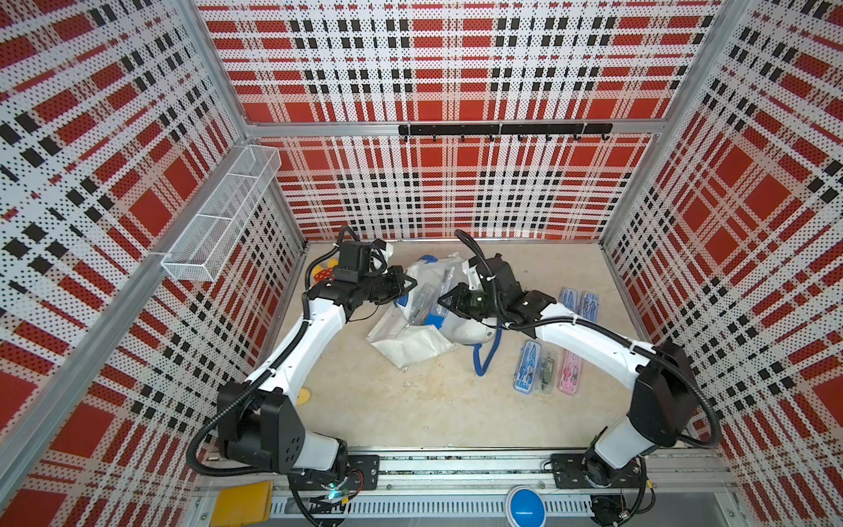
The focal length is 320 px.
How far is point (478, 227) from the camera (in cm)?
127.0
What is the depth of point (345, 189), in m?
1.10
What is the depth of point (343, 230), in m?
0.66
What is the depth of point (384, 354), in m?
0.90
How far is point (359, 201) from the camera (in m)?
1.15
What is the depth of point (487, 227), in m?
1.27
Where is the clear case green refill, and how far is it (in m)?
(545, 376), 0.882 m
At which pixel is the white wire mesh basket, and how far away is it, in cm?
(201, 253), 69.4 cm
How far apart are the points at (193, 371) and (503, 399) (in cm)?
75.1
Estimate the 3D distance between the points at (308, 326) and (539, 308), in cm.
39.8
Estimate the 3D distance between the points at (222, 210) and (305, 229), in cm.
44.7
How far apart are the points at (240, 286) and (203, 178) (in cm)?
30.1
